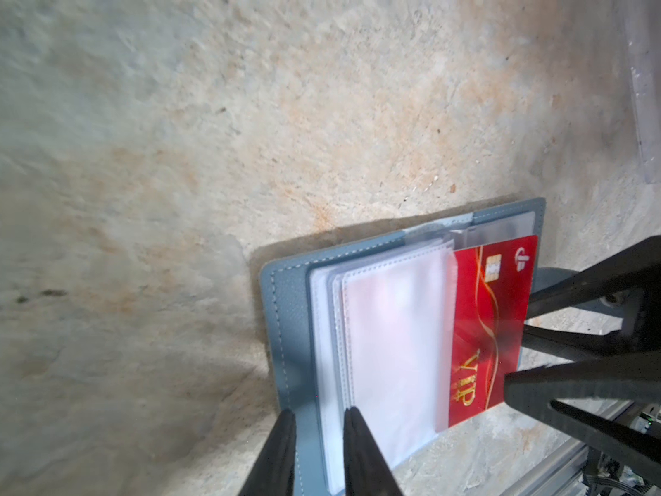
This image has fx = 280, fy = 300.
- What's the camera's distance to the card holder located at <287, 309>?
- 0.090 m
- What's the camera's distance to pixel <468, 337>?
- 0.126 m
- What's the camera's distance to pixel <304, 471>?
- 0.104 m
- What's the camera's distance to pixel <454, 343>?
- 0.123 m
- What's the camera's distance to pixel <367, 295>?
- 0.099 m
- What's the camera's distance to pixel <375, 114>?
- 0.103 m
